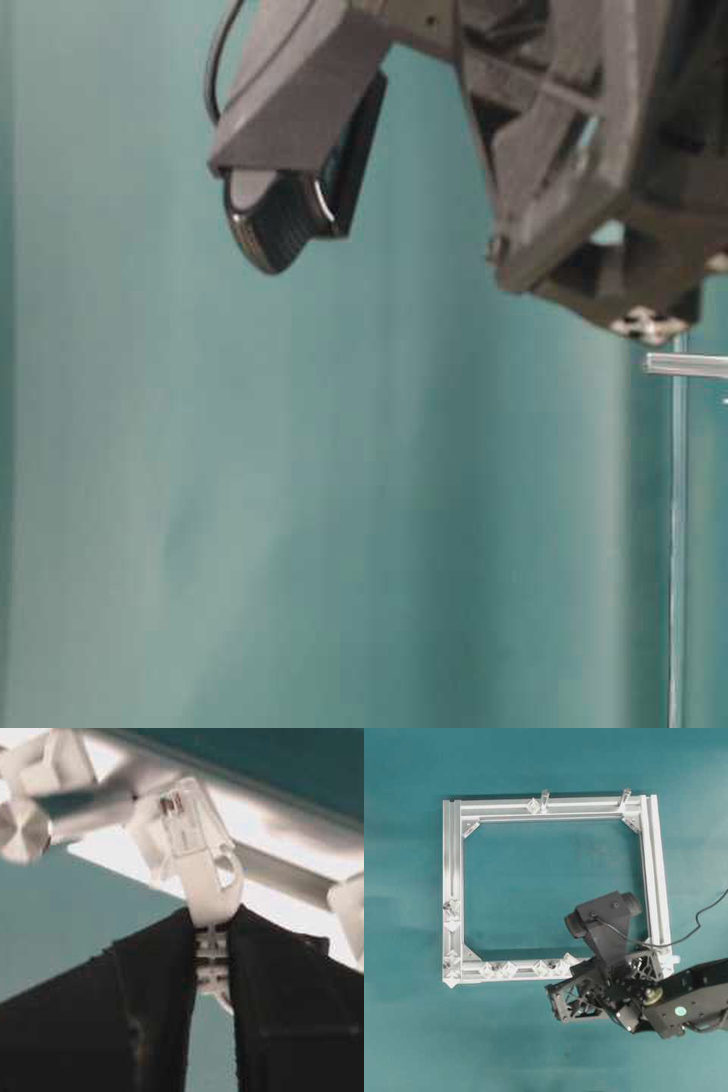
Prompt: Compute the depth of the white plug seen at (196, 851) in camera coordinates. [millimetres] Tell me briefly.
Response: Approximately 151 mm.

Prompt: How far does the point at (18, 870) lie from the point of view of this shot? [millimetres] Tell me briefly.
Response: About 252 mm.

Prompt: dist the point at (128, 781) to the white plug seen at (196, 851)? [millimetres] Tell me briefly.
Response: About 62 mm.

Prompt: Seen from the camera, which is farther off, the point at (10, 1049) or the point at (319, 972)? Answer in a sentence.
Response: The point at (319, 972), it's more distant.

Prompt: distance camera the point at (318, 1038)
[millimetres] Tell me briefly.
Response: Maybe 88 mm.

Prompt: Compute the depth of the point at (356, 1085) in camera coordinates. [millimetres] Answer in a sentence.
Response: It's 79 mm away.

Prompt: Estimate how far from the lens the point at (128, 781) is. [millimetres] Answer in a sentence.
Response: I'd estimate 208 mm.

